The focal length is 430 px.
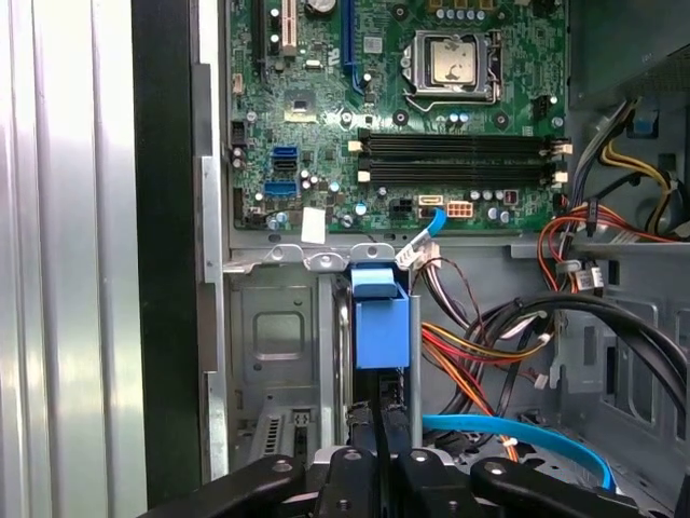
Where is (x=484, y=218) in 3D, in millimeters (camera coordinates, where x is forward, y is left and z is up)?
(313, -103, 34)

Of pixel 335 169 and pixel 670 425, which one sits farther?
pixel 335 169

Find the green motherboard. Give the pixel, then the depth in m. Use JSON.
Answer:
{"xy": [431, 107], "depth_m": 0.303}

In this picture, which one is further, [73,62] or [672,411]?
[73,62]

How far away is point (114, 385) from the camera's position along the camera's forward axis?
312mm

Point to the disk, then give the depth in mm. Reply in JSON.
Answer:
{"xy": [381, 319], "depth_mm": 168}

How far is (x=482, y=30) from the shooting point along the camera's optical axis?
0.307 m

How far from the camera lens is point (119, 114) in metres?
0.304

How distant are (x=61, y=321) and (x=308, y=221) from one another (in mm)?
204

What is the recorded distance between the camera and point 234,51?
0.961 ft

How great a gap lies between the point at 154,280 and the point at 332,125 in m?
0.196

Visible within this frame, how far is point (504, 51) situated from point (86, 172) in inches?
12.43

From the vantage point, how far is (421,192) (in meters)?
0.307

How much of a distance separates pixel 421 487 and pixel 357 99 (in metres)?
0.264

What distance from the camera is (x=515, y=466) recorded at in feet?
0.364

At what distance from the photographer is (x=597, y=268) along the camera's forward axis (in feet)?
0.914

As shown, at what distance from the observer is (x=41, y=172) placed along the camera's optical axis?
302mm

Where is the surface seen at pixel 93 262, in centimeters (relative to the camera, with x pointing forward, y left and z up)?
(30.8, 18.3, 0.1)

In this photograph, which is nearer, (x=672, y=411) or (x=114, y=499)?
(x=672, y=411)
